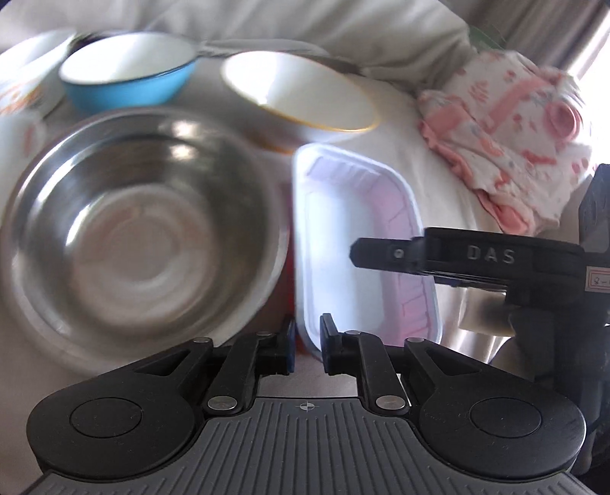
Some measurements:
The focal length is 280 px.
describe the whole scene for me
a black robotic gripper has its jaws around a pale lilac plastic basket, with a big shiny metal bowl on the left. more bowls sit behind them, including a blue one with a white inside. a pink and white patterned cloth is bundled up at the upper right, and pale fabric runs along the back.
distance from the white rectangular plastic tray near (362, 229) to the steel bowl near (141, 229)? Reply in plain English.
As the crow flies, the white rectangular plastic tray near (362, 229) to the steel bowl near (141, 229) is 200 mm.
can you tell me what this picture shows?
a black gripper is reaching around a pale plastic basket set among several bowls on a light surface.
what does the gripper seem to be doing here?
picking up or placing a container
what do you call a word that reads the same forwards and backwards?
a palindrome
